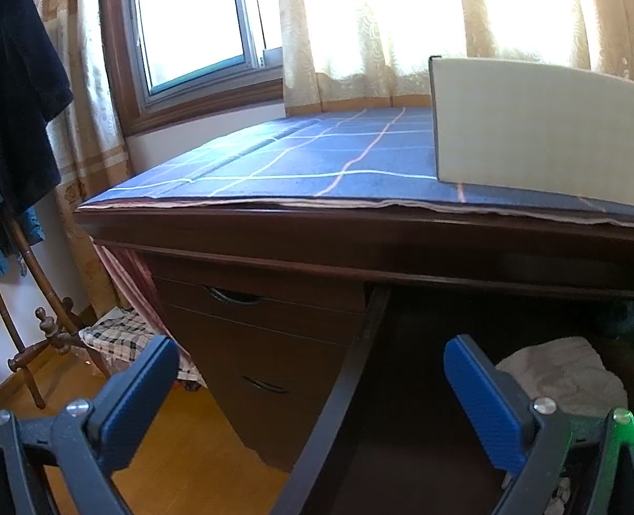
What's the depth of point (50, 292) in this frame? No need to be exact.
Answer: Roughly 80 cm.
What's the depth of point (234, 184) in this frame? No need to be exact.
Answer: Roughly 26 cm.
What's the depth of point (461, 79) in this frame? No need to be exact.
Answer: Roughly 16 cm.
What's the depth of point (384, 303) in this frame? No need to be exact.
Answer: Roughly 22 cm.
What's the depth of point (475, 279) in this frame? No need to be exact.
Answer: Roughly 18 cm.
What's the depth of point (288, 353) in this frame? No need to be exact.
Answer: Roughly 36 cm.
